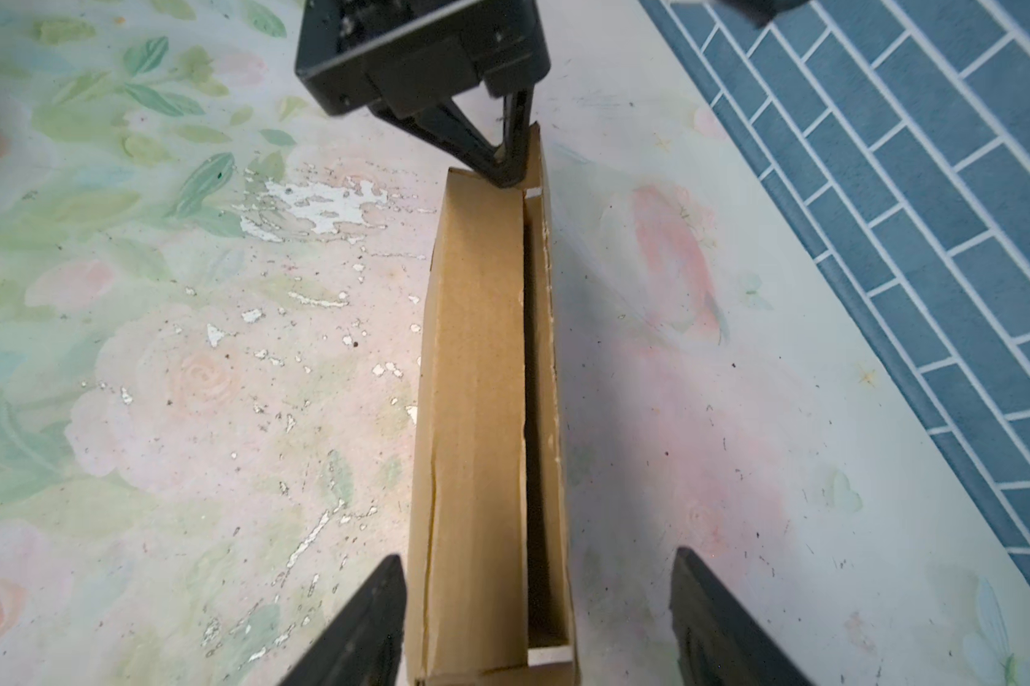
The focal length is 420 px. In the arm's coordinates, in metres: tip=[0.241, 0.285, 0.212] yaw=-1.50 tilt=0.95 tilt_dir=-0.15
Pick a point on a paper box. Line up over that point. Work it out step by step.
Paper box: at (481, 397)
Spot straight below the gripper: (478, 564)
Error right in the image ≈ -0.002 m
Error up in the image ≈ 0.056 m
Image right, in the arm's axes = (cos(yaw), sin(yaw)) = (cos(-1.50), sin(-1.50)) = (0.071, -0.997)
Image up, in the arm's axes = (-sin(yaw), cos(yaw)) = (0.997, 0.071)
Move = error right * image right + error up * image up = -0.002 * (0.071, -0.997) + 0.056 * (0.997, 0.071) = (0.056, 0.006) m
Goal = tip + move = (0.241, 0.285) + (0.056, 0.006) = (0.297, 0.291) m
Length of the move = sqrt(0.056^2 + 0.006^2) = 0.056 m
Lined up before the move (within 0.02 m)? 0.056 >= 0.02, so no
